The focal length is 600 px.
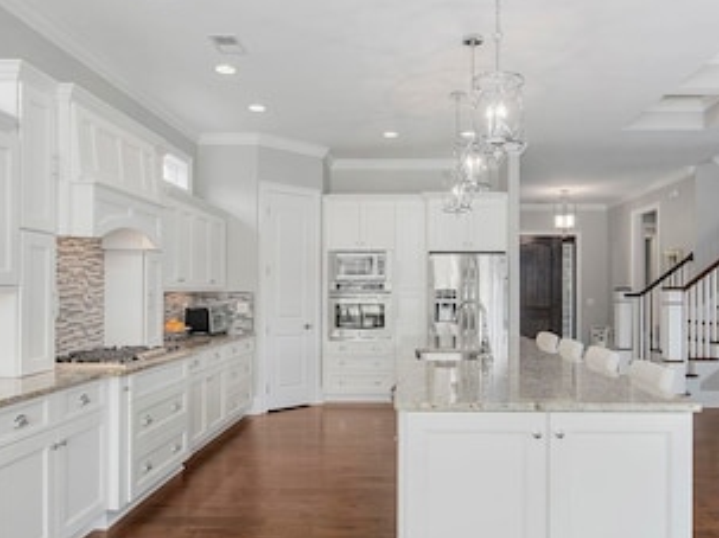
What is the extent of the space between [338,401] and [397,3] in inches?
179

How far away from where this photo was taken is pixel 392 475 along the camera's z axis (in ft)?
13.4

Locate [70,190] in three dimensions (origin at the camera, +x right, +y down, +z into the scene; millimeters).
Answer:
(-1592, -429, 3479)

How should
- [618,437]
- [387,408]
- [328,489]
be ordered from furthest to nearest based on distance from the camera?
[387,408] > [328,489] > [618,437]

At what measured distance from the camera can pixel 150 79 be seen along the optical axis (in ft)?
15.9

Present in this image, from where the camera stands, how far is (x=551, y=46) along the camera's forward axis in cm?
390

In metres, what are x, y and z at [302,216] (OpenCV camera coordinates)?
(-0.60, -0.57, 6.77)

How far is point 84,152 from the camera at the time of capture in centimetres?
355

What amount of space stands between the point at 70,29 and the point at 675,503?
4.21 metres

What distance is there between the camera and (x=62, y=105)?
3.46 metres

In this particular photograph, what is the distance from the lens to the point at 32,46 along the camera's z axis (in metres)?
3.75

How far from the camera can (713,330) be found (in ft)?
22.5

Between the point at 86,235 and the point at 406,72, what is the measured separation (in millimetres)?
2461

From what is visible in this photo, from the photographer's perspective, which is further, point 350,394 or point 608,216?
point 608,216

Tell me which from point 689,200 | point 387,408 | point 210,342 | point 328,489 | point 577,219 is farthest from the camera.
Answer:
point 577,219

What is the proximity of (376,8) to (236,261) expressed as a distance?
3.40 meters

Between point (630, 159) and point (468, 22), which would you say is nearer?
point (468, 22)

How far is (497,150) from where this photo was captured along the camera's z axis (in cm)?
312

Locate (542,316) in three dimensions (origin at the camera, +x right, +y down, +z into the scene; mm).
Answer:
(3268, 848, 10425)

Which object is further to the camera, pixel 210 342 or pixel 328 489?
pixel 210 342

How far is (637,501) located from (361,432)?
3451 mm

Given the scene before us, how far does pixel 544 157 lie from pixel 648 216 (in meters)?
3.29

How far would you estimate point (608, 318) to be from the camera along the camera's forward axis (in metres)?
10.5
